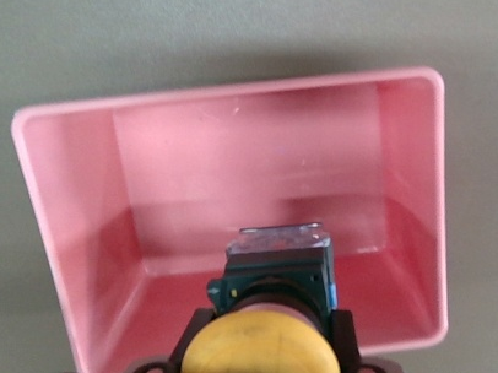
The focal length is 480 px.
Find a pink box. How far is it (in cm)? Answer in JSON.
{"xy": [145, 183], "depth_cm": 23.1}
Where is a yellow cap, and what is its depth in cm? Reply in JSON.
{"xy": [259, 369], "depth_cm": 10.9}
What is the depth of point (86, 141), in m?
0.19
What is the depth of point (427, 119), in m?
0.17
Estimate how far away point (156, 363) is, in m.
0.12
